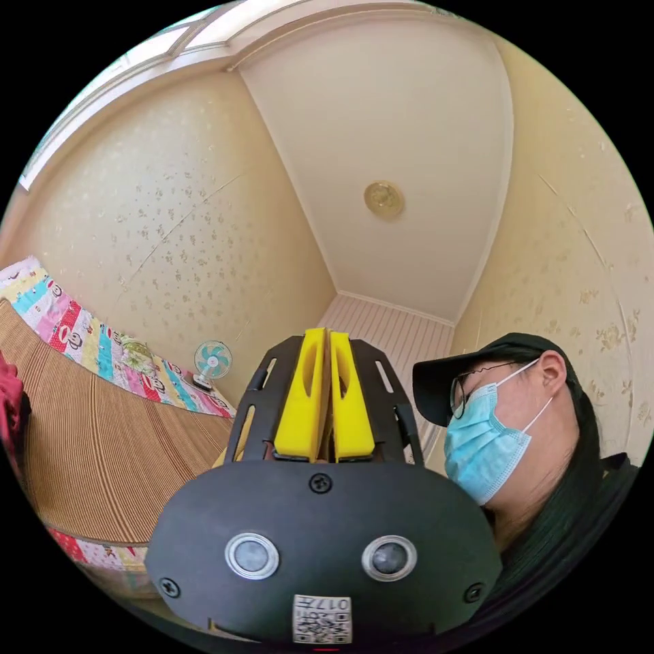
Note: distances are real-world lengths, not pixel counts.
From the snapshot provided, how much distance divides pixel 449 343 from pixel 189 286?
3656 millimetres

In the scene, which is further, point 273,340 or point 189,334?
point 273,340

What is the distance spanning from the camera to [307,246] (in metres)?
2.662

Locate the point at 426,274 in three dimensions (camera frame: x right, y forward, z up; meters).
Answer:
(1.375, 2.417, 0.827)

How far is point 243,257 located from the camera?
1.886 m

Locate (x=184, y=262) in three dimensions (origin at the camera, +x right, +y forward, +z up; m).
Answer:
(-1.307, 1.376, 0.644)

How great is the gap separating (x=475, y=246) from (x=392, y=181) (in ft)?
3.848

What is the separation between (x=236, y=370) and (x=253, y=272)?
1.265 m

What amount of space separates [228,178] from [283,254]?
1.162 metres

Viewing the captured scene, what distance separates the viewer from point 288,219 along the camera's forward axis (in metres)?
2.187

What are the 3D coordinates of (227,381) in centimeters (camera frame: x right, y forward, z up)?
(-128.9, 221.7, -60.2)

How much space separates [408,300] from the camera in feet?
10.175

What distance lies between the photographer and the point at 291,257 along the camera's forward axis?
2.486 metres

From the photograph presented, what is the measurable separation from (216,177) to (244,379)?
2.405 meters

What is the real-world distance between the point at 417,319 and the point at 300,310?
2.030 metres

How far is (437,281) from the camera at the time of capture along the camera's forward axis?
7.920ft

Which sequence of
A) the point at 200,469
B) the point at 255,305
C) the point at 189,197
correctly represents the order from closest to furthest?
the point at 200,469 → the point at 189,197 → the point at 255,305

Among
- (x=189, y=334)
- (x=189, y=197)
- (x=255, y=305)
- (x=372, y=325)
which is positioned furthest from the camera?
(x=372, y=325)

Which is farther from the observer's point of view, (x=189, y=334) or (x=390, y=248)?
(x=390, y=248)

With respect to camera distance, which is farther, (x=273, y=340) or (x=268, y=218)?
(x=273, y=340)

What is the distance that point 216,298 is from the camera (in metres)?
1.792

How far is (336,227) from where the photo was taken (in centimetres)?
243.0

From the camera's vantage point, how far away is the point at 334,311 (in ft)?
11.980
